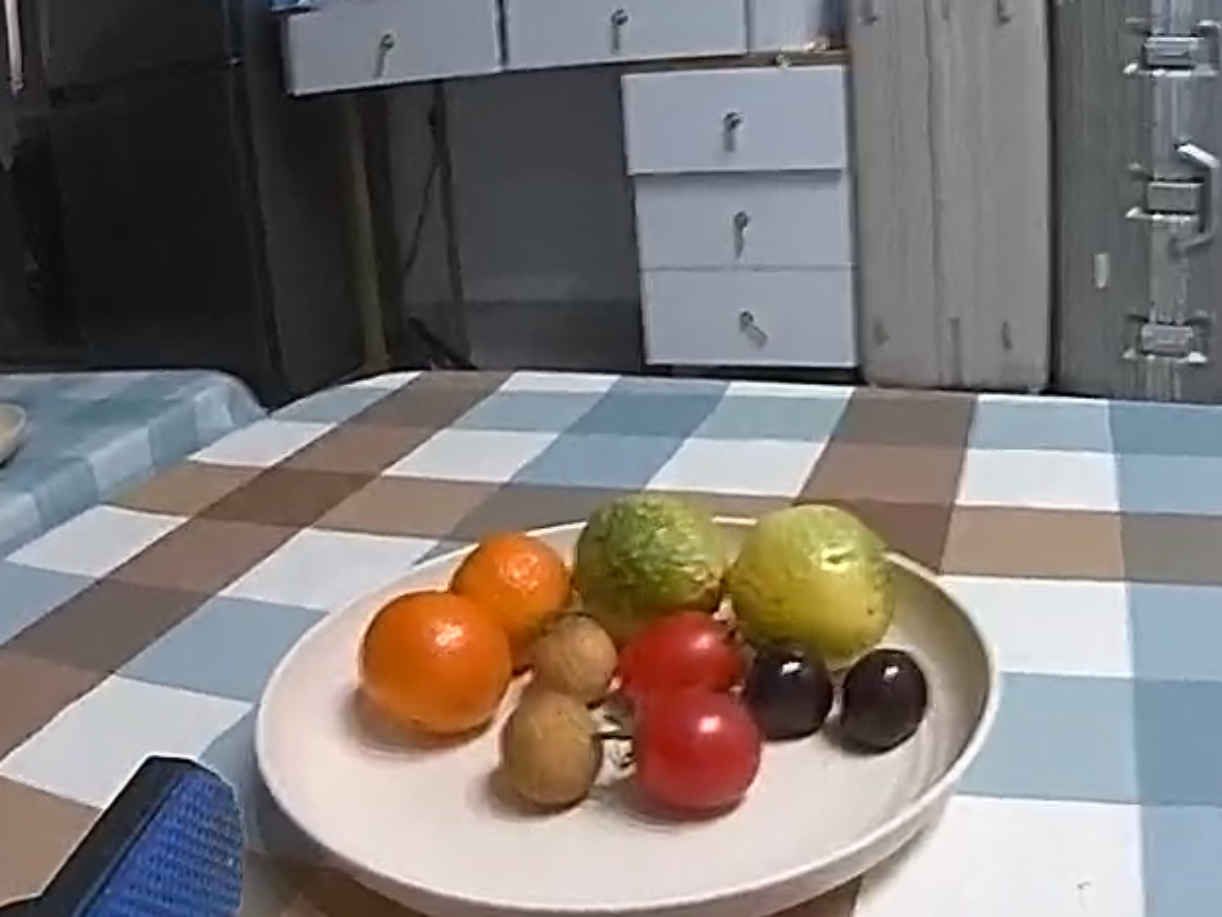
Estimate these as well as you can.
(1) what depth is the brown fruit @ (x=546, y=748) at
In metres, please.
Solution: Roughly 0.282 m.
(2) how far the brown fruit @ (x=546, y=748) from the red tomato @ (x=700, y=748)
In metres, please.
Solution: Roughly 0.037 m.
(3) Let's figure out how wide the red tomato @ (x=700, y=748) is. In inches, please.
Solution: Roughly 1.2 in.
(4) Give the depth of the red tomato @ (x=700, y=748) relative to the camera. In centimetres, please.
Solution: Roughly 27.8 cm.
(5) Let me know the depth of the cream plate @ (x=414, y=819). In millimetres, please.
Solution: Roughly 285 mm.
